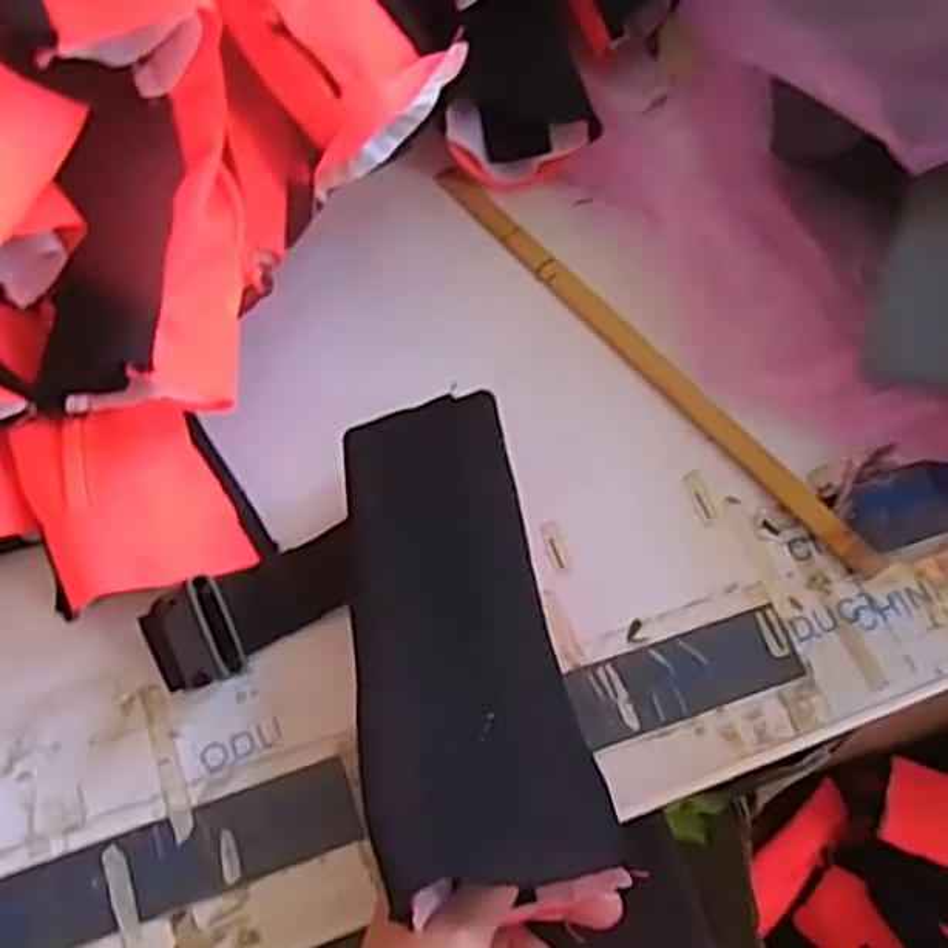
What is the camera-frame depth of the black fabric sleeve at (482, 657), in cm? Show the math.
Edge pixels: (386, 414), (526, 887)
Actual size across the view ≈ 21.3 cm
Size in pixels = √((526 - 386)² + (887 - 414)²) = 493 px
Focal length ≈ 980 px
Distance = focal length × actual size / size in pixels = 980 × 21.3 / 493 = 42.3 cm
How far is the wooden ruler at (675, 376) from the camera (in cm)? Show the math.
Edge pixels: (445, 172), (877, 572)
Actual size across the view ≈ 33.0 cm
Size in pixels = √((877 - 445)² + (572 - 172)²) = 589 px
Distance = focal length × actual size / size in pixels = 980 × 33.0 / 589 = 54.9 cm
